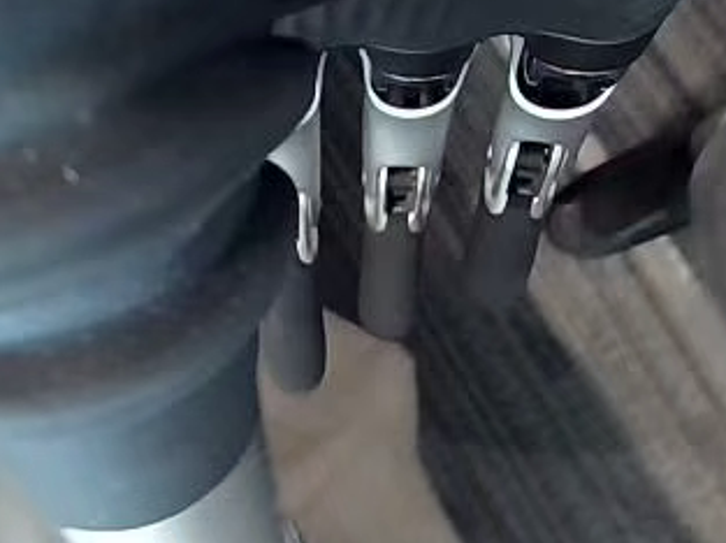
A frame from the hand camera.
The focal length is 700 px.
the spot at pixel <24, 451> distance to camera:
6 cm
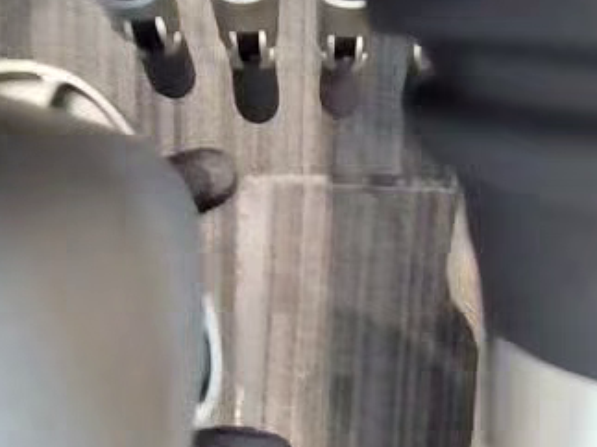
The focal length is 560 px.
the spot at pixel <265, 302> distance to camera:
61 cm
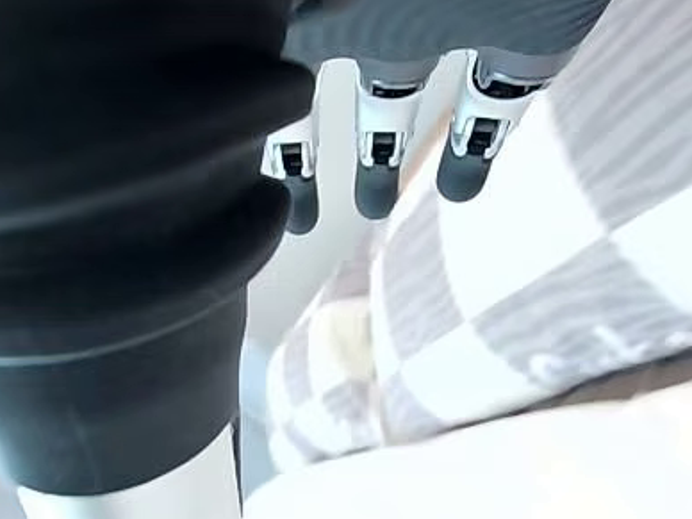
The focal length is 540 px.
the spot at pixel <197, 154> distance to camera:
5 cm
